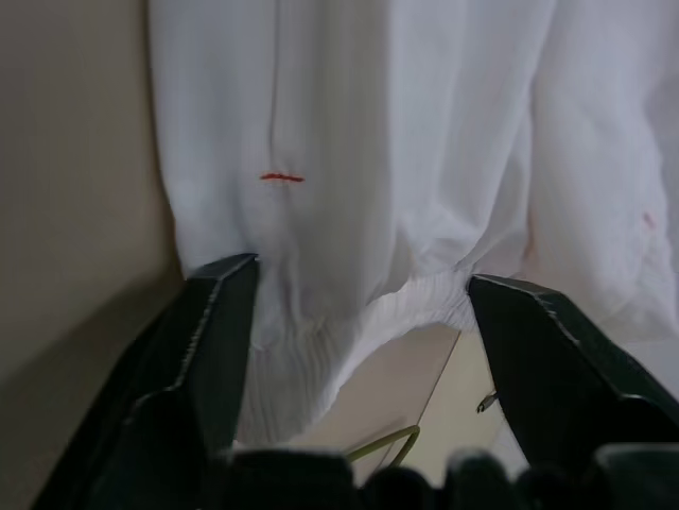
- Distance of the spot at <236, 226> from the lens?
- 93 mm
- Measure the straight-line distance from the spot at <236, 226> to the spot at <211, 247>.
- 7 mm
- what is distance of the spot at <44, 322> to the camera
- 76 mm
- Range to the spot at <211, 247>?
- 89 mm
- Where along the depth axis is the spot at <15, 386>, counting from the camera?
- 77 mm
- From the camera, how far is the spot at <152, 267>?
- 92 mm
